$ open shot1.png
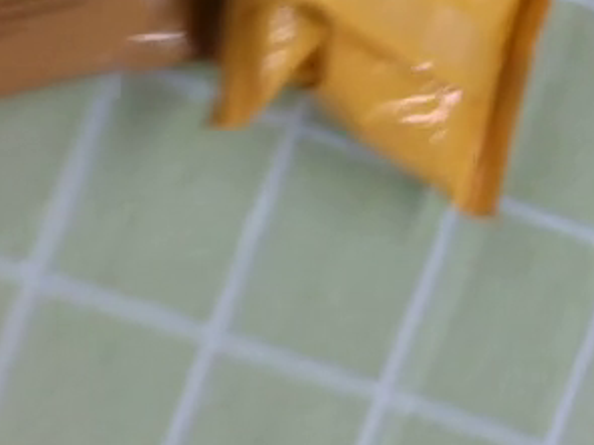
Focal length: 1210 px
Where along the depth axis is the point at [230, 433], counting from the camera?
About 265 millimeters.
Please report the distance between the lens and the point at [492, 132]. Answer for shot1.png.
About 253 millimeters.
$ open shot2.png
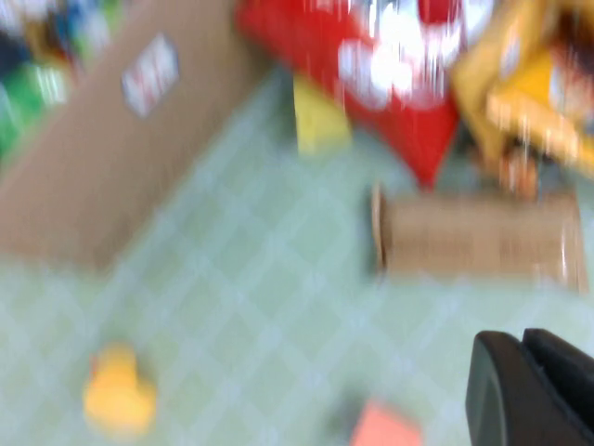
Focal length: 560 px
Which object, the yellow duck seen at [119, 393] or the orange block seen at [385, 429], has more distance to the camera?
The yellow duck.
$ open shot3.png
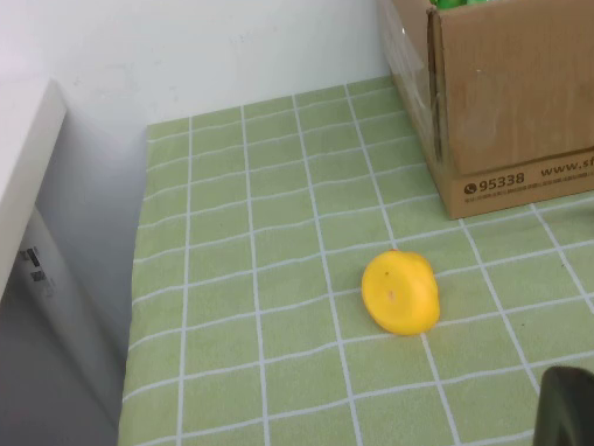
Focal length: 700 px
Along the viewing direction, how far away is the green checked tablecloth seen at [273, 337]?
About 446 millimeters.
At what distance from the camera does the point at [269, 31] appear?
About 649 millimeters.
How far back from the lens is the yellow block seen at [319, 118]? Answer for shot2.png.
About 375 millimeters.
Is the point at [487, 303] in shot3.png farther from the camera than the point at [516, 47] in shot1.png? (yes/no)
Yes.
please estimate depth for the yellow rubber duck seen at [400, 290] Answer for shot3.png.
About 417 millimeters.
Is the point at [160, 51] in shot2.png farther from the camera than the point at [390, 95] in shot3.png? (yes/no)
No.
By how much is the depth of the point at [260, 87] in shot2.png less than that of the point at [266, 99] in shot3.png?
250 millimeters.
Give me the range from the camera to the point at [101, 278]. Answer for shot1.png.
About 259 millimeters.
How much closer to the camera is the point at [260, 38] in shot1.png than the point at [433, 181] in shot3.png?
306 millimeters.
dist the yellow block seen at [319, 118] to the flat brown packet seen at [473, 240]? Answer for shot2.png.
About 128 millimeters.
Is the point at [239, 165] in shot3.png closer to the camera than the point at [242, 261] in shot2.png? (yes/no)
No.
